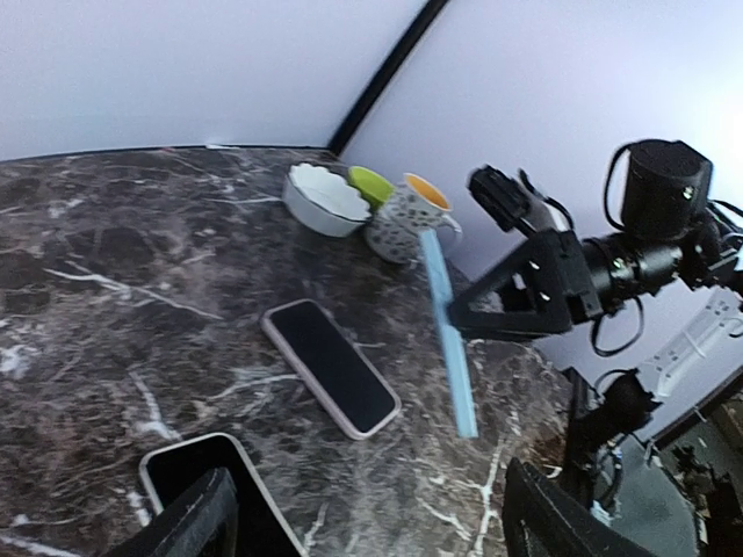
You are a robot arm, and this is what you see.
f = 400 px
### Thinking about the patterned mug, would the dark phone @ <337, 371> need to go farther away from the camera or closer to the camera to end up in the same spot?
Farther.

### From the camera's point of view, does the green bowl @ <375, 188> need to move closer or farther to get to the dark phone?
Closer.

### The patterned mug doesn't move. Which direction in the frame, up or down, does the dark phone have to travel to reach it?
Up.

